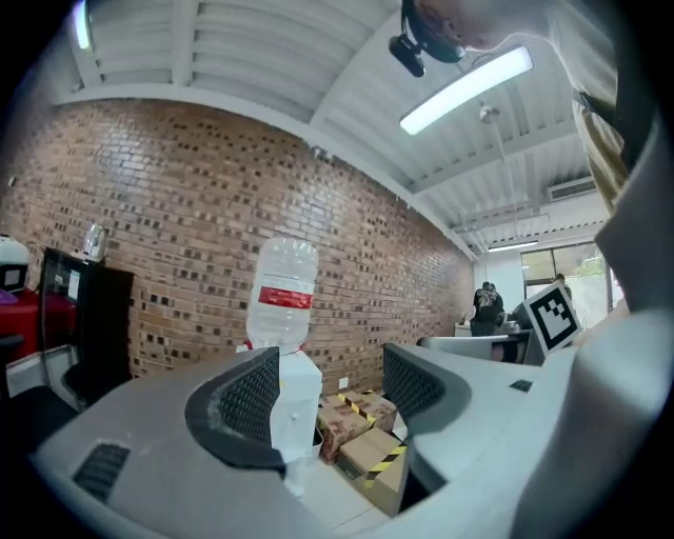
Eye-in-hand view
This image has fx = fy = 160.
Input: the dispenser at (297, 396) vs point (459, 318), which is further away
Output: point (459, 318)
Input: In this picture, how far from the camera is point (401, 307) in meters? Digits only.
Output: 1.68
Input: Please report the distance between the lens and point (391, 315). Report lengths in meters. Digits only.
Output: 1.57
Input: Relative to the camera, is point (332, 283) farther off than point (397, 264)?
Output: No
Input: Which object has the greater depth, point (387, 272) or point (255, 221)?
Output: point (387, 272)
